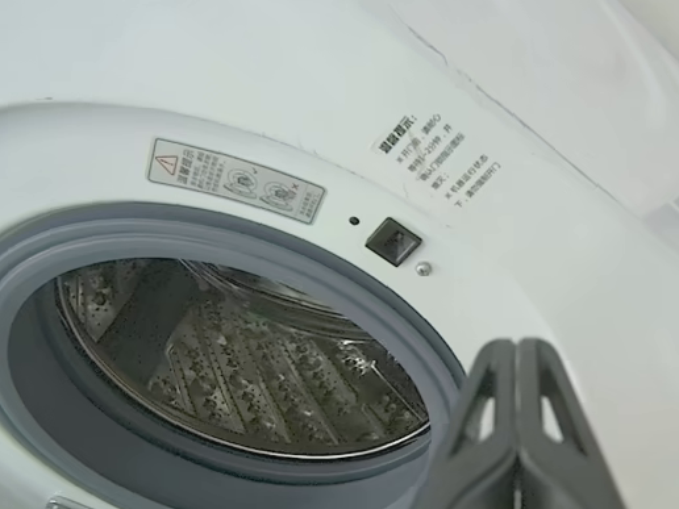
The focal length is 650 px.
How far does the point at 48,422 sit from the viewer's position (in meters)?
0.534

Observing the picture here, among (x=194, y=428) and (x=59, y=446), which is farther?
(x=194, y=428)

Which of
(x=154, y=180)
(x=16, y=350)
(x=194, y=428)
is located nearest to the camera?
(x=154, y=180)

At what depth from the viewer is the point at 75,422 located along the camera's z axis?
55.8 cm

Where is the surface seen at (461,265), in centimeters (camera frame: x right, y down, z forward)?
(6.4, 0.5, 34.6)

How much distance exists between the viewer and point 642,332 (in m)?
0.322

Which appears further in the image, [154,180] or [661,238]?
[154,180]

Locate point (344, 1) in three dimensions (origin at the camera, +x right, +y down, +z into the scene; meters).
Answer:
(0.003, -0.096, 0.264)

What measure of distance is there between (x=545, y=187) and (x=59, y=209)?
0.837 ft

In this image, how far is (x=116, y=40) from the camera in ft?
0.979

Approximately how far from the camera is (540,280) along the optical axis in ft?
1.044

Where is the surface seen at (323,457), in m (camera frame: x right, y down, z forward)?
(-0.017, 0.195, 0.636)

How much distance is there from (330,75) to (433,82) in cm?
4.2

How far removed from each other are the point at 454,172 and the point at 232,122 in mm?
97

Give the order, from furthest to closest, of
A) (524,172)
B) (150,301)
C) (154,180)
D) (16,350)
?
(150,301) > (16,350) > (154,180) > (524,172)

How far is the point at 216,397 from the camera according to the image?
70.8cm

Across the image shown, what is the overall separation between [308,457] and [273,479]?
0.038 m

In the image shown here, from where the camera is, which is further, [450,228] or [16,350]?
[16,350]

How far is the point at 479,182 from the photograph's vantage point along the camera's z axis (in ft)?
0.964

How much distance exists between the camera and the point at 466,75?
27.0 centimetres

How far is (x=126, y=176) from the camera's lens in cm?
36.5

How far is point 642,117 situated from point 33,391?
471mm

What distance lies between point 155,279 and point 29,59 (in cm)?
47.9
